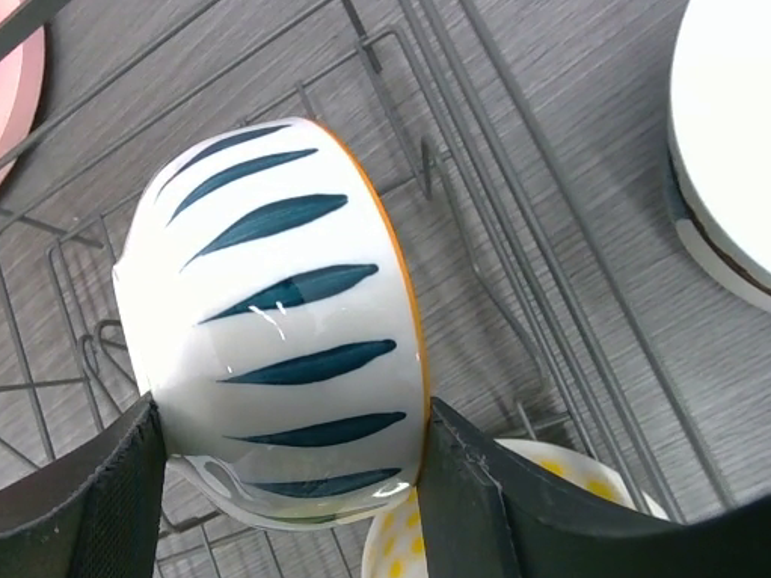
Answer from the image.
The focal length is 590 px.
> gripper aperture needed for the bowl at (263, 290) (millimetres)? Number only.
65
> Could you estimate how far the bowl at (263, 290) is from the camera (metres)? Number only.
0.117
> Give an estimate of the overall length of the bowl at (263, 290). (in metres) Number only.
0.093
